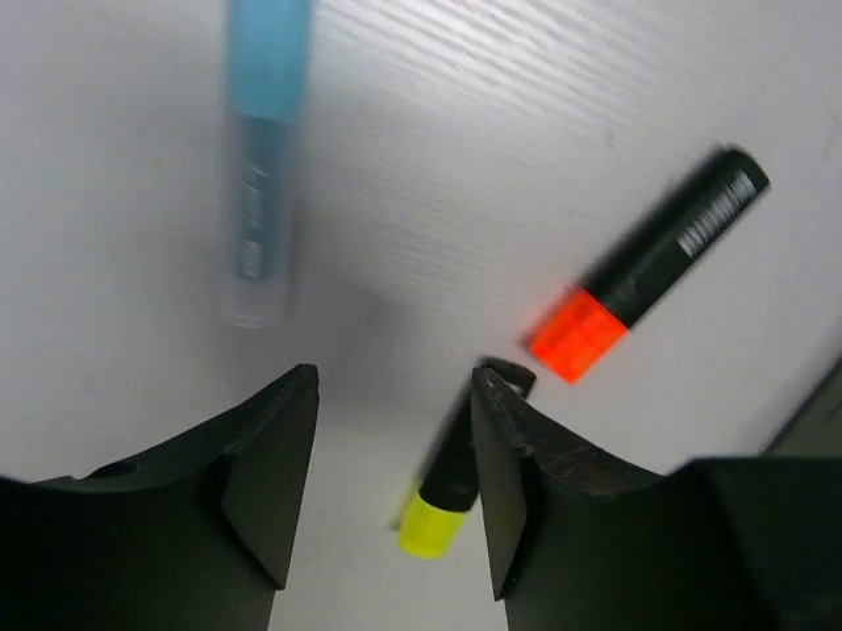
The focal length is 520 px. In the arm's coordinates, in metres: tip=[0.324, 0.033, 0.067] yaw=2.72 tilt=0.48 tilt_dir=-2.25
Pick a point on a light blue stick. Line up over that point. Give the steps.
Light blue stick: at (265, 158)
Spot straight below the gripper: (378, 303)
Gap right in the picture ≈ -0.037 m
Gap up in the picture ≈ 0.056 m
Picture right, in the arm's axes = (cos(yaw), sin(yaw)) = (cos(2.72), sin(2.72)) = (-0.912, 0.409)
Picture up, in the arm's axes = (-sin(yaw), cos(yaw)) = (-0.409, -0.912)
Move = gap right × picture right + gap up × picture up = -0.037 × (-0.912, 0.409) + 0.056 × (-0.409, -0.912) = (0.011, -0.066) m
New position = tip + move = (0.324, 0.033) + (0.011, -0.066) = (0.335, -0.033) m
Distance to move = √(0.011² + (-0.066)²) = 0.067 m
Lined up before the move (within 0.02 m)? 0.067 ≥ 0.02, so no
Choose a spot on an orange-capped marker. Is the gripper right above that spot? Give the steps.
Orange-capped marker: at (651, 264)
Spot straight below the gripper: (378, 303)
Gap right in the picture ≈ 0.101 m
Gap up in the picture ≈ 0.017 m
Picture right, in the arm's axes = (cos(yaw), sin(yaw)) = (cos(2.72), sin(2.72)) = (-0.912, 0.409)
Picture up, in the arm's axes = (-sin(yaw), cos(yaw)) = (-0.409, -0.912)
Move = gap right × picture right + gap up × picture up = 0.101 × (-0.912, 0.409) + 0.017 × (-0.409, -0.912) = (-0.099, 0.026) m
New position = tip + move = (0.324, 0.033) + (-0.099, 0.026) = (0.225, 0.059) m
Distance to move = √((-0.099)² + 0.026²) = 0.102 m
Lined up (within 0.02 m)? 0.102 ≥ 0.02, so no
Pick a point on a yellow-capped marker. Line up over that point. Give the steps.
Yellow-capped marker: at (441, 505)
Spot straight below the gripper: (378, 303)
Gap right in the picture ≈ 0.025 m
Gap up in the picture ≈ -0.094 m
Picture right, in the arm's axes = (cos(yaw), sin(yaw)) = (cos(2.72), sin(2.72)) = (-0.912, 0.409)
Picture up, in the arm's axes = (-sin(yaw), cos(yaw)) = (-0.409, -0.912)
Move = gap right × picture right + gap up × picture up = 0.025 × (-0.912, 0.409) + (-0.094) × (-0.409, -0.912) = (0.016, 0.096) m
New position = tip + move = (0.324, 0.033) + (0.016, 0.096) = (0.340, 0.129) m
Distance to move = √(0.016² + 0.096²) = 0.097 m
Lined up before the move (within 0.02 m)? 0.097 ≥ 0.02, so no
